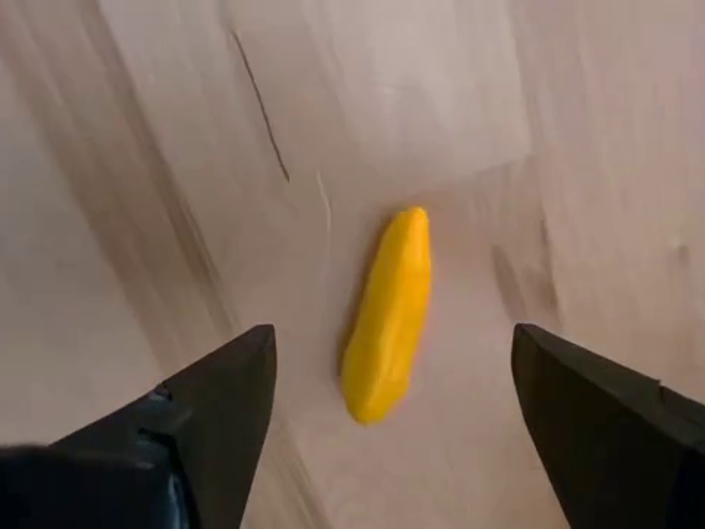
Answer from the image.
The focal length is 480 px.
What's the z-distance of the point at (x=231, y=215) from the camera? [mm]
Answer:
131 mm.
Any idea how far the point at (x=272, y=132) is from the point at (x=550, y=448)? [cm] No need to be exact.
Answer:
approx 10 cm
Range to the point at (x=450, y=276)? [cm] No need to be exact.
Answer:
14 cm from the camera.
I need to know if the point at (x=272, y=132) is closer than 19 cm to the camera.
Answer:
Yes.
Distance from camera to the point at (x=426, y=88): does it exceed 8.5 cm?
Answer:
Yes.
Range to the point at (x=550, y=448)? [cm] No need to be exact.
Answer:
Around 9 cm.
